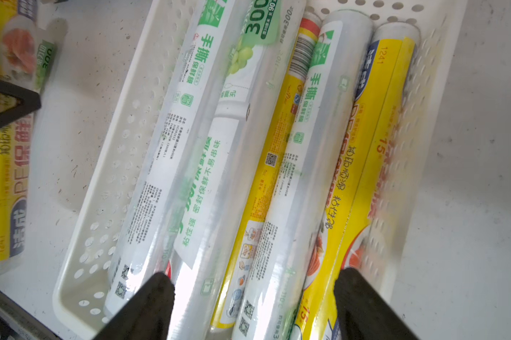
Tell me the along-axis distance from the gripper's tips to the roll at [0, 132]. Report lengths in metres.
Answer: Approx. 0.128 m
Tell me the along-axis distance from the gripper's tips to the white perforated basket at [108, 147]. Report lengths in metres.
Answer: Approx. 0.148 m
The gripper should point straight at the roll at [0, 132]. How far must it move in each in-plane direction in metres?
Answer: 0.214 m to the left, 0.008 m up
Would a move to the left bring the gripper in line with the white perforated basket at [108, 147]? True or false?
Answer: True
